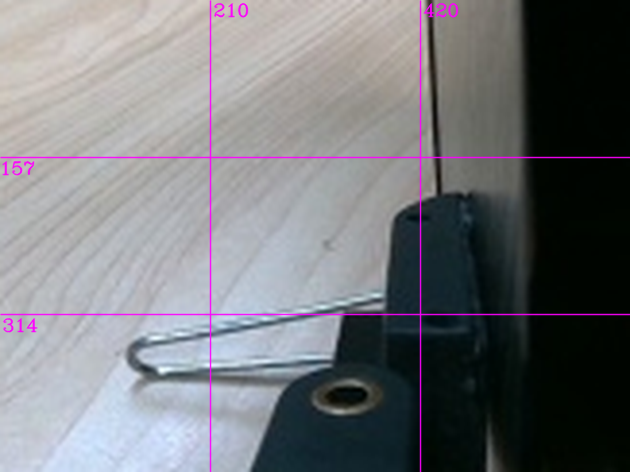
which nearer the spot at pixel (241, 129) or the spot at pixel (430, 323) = The spot at pixel (430, 323).
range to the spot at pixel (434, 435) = 82 millimetres.
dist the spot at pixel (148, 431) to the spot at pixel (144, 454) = 6 millimetres.
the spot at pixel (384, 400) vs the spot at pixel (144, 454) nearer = The spot at pixel (384, 400).
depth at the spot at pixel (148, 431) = 192 millimetres.
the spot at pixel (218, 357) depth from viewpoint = 206 millimetres.
